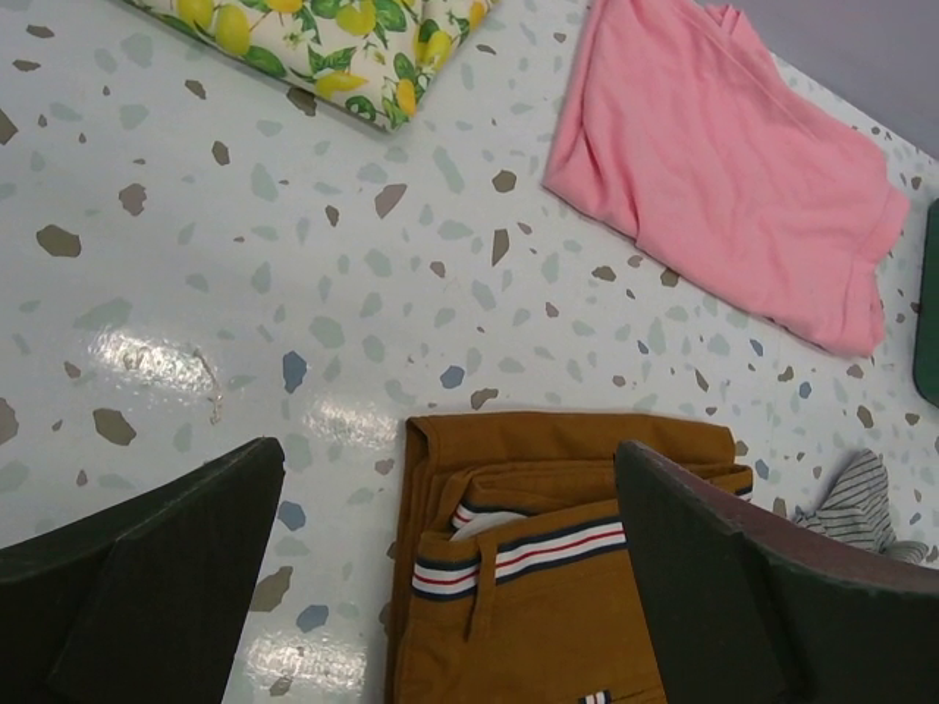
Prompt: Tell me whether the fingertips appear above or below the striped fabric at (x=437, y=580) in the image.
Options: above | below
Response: above

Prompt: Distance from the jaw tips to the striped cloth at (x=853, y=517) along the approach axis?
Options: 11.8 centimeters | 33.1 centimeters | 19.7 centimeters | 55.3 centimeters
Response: 11.8 centimeters

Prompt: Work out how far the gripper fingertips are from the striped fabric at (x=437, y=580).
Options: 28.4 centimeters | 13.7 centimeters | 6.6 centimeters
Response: 13.7 centimeters

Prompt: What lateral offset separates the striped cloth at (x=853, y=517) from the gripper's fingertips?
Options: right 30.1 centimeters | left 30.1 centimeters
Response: right 30.1 centimeters

